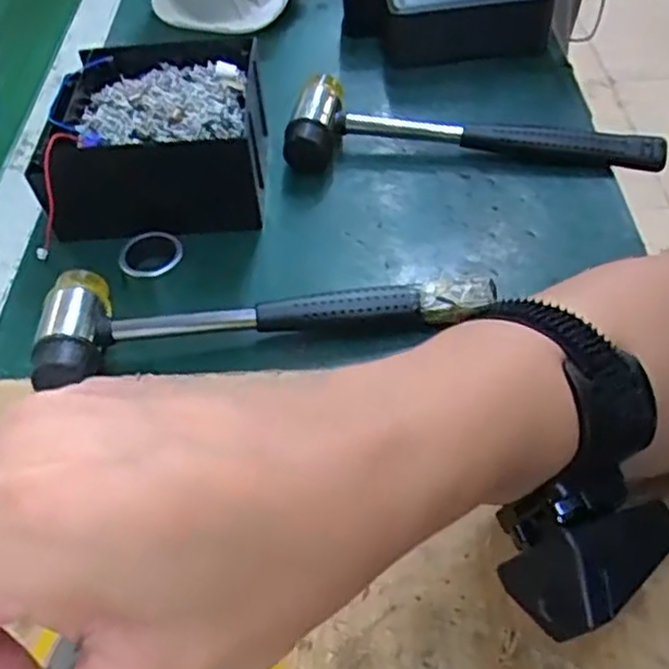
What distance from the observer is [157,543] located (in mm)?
139

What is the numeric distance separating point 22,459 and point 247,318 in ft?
0.85

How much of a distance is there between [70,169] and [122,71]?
10.7 centimetres

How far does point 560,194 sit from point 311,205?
16.7cm

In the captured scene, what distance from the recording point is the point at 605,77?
175.5 cm

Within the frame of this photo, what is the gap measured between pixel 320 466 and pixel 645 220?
4.868 ft

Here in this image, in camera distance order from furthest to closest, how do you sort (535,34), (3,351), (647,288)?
1. (535,34)
2. (3,351)
3. (647,288)

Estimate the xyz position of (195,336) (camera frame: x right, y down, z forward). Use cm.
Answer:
(-7.7, 0.1, 39.6)

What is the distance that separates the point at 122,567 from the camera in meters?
0.14

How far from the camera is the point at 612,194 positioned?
0.47 m

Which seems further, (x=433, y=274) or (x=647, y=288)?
(x=433, y=274)

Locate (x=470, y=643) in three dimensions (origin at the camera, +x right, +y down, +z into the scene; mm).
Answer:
(56, 127, 291)

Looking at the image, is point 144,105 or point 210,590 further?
point 144,105

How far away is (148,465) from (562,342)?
0.15 m

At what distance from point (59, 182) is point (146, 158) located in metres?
0.06

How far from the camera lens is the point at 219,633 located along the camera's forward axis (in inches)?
6.01

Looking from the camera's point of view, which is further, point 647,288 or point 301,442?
point 647,288

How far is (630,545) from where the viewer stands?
243 mm

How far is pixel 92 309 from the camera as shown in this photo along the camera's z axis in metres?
0.39

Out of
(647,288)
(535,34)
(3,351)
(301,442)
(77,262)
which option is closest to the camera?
(301,442)

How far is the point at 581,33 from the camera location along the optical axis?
190.5cm

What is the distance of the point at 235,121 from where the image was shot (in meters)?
0.45

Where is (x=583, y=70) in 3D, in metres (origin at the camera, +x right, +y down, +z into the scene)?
(0.589, -0.625, 1.678)
